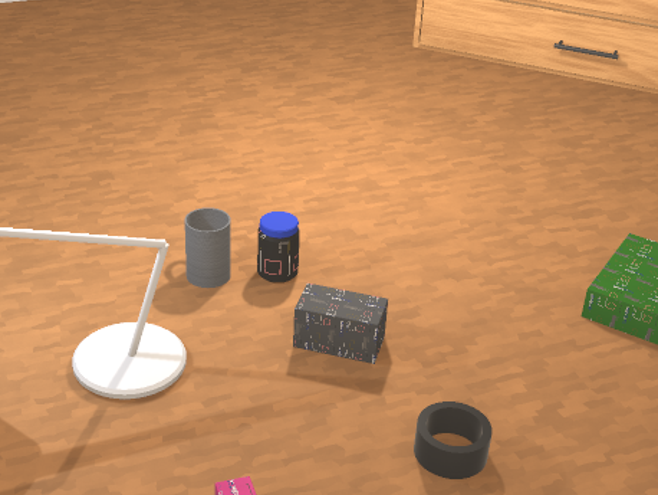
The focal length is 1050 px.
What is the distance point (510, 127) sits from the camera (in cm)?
230.0

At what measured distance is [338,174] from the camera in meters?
2.088

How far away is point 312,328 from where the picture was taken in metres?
1.596

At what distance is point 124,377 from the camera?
1.517m

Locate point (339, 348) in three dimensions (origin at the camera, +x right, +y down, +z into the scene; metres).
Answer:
(0.016, 0.154, 1.602)

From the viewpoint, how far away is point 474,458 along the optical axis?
4.581ft

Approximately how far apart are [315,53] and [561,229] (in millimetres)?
901

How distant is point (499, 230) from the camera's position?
194.0 centimetres

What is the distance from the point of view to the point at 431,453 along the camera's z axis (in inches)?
55.11

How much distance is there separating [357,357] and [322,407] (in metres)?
0.122

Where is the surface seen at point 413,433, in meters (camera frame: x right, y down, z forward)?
(0.118, 0.261, 1.478)

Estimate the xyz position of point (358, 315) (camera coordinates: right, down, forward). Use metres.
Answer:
(0.044, 0.102, 1.576)

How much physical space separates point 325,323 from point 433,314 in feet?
0.718

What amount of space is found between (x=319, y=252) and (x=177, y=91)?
0.718 m

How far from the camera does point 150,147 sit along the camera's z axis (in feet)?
7.043

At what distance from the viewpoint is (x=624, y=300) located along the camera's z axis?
1.678 meters
